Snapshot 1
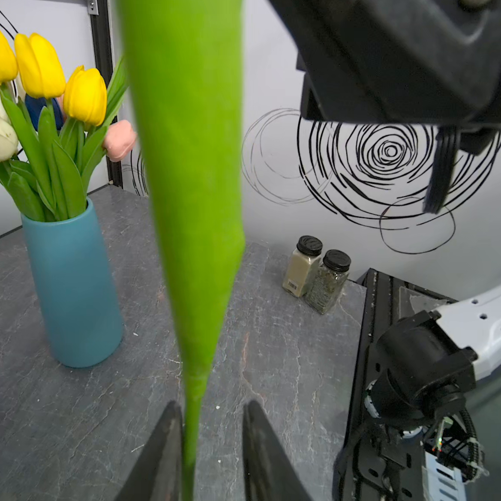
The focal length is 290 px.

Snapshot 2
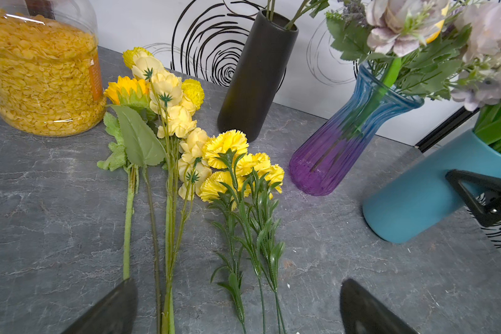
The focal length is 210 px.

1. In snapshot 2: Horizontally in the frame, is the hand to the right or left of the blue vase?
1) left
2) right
1) left
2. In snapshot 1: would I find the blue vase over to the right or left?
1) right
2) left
2) left
